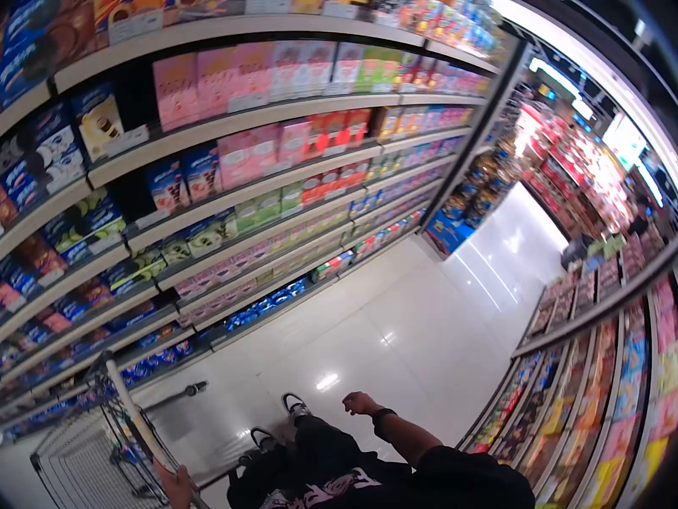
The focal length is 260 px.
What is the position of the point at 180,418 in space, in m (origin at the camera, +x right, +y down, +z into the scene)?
(-0.822, 0.879, 0.991)

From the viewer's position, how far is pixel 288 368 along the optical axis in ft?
4.360

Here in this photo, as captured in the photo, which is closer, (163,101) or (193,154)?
(163,101)

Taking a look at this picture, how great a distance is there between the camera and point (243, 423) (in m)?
1.087

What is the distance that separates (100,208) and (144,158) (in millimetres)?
182

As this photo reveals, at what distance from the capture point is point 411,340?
4.859ft

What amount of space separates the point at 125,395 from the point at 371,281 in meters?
1.416

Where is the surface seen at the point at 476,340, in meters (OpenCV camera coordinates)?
(1.011, 0.617, 1.641)

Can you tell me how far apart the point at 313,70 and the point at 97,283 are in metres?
0.811

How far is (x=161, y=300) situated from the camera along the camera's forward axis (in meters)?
0.772

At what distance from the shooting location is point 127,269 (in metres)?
0.566

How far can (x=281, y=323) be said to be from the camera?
1403 mm

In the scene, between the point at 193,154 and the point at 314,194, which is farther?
the point at 314,194

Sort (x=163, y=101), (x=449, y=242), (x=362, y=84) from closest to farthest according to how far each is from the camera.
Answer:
(x=163, y=101) < (x=362, y=84) < (x=449, y=242)

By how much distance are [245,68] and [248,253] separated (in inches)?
25.97

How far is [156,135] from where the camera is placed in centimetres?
39.5

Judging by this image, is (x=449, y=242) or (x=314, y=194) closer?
(x=314, y=194)

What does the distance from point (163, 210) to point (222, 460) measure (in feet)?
4.089

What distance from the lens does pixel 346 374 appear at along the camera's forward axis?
4.599ft

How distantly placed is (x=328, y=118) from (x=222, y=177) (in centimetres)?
34.6

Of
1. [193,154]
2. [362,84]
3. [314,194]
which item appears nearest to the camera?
[193,154]

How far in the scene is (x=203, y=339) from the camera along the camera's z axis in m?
1.139

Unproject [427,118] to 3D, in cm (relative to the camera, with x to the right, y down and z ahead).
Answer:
(38.5, -57.6, 96.1)
